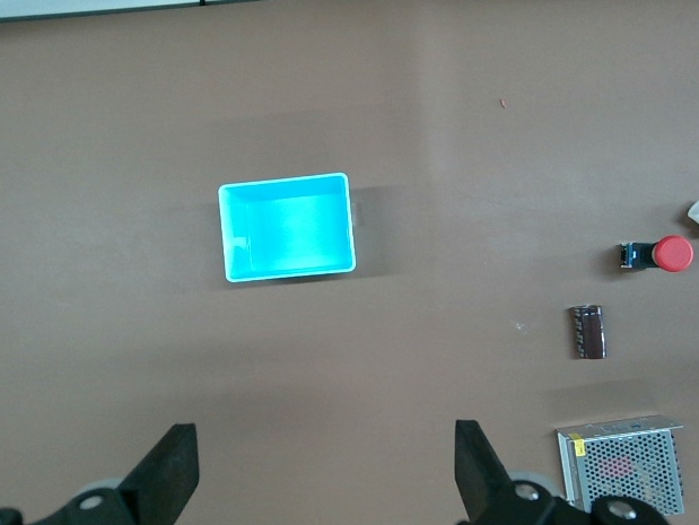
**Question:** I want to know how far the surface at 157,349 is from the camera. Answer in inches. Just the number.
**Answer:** 22.1

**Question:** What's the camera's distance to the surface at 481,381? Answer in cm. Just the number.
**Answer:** 53.9

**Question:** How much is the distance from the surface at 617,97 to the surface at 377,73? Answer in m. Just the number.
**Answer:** 0.294

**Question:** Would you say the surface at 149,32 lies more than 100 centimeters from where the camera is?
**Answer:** no

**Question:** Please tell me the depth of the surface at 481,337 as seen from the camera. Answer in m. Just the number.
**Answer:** 0.538

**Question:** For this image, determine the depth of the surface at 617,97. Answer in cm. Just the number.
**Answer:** 52.6

